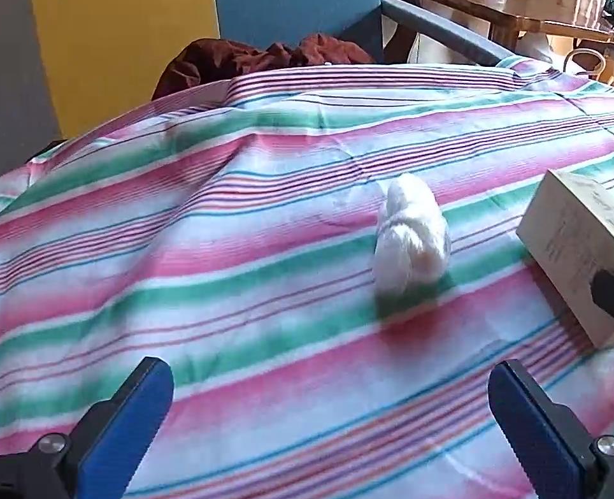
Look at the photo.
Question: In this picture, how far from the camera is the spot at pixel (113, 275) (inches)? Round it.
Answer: 9 in

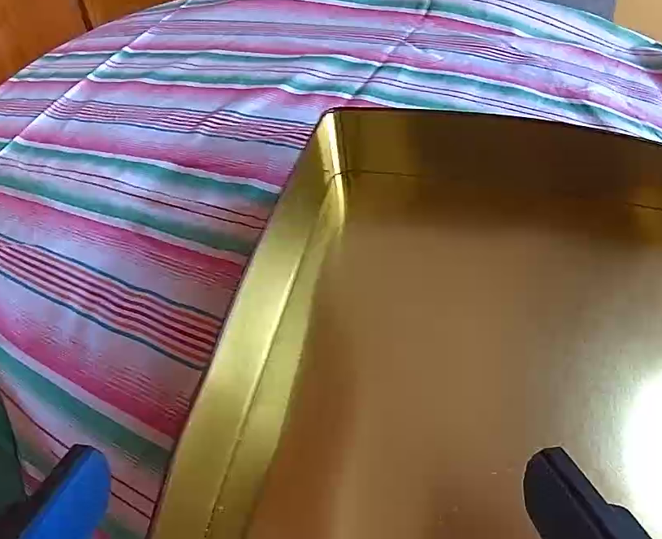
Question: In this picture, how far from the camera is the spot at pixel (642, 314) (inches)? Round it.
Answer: 9 in

